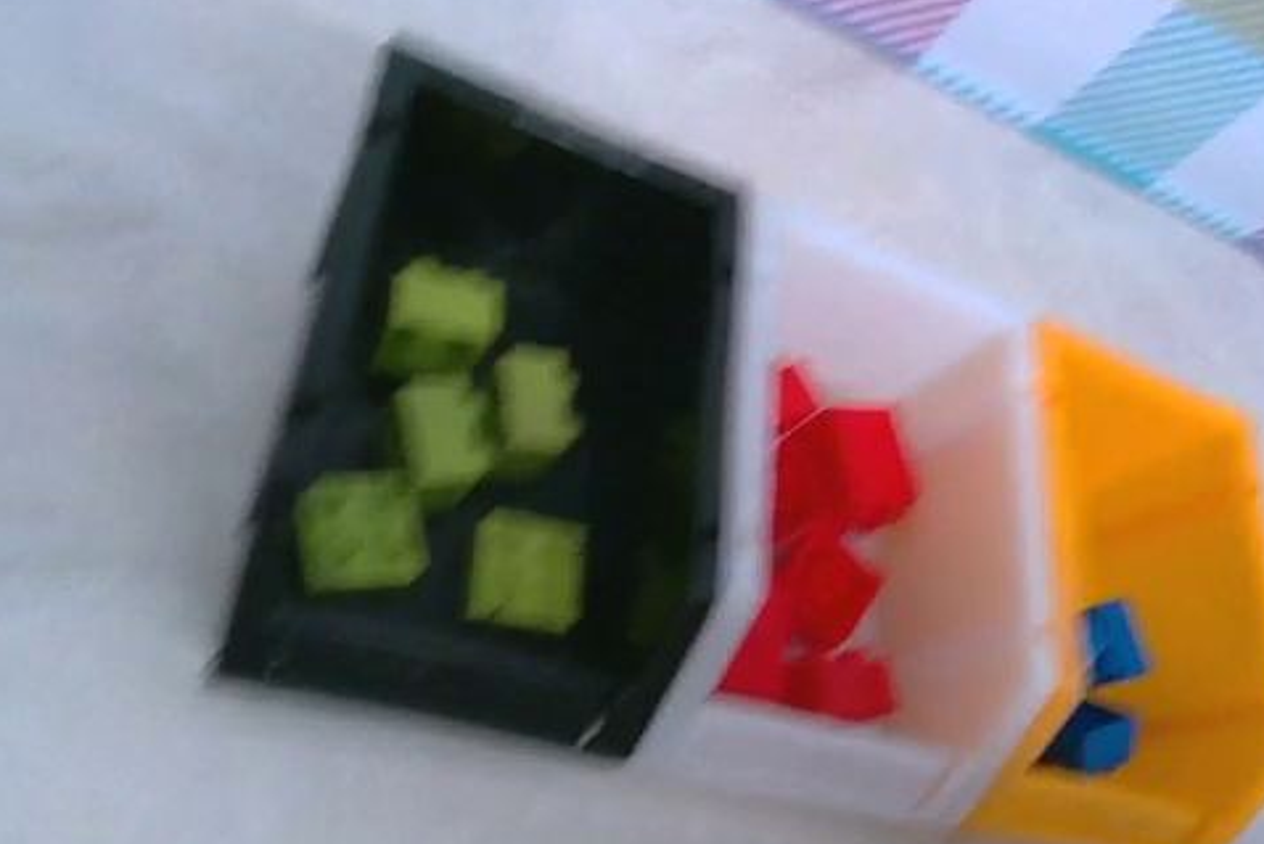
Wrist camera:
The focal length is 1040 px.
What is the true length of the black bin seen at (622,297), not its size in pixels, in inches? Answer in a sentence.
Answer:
In the real world, the longest dimension of the black bin seen at (622,297) is about 7.0 inches.
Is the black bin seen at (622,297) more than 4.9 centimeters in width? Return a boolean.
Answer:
True
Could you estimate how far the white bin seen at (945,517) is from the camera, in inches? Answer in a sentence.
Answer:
The z-distance from the camera to the white bin seen at (945,517) is 14.9 inches.
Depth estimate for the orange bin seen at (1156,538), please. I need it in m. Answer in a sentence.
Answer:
The distance from the camera to the orange bin seen at (1156,538) is 0.436 meters.
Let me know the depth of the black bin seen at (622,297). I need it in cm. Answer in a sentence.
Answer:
The z-distance from the camera to the black bin seen at (622,297) is 37.7 centimeters.
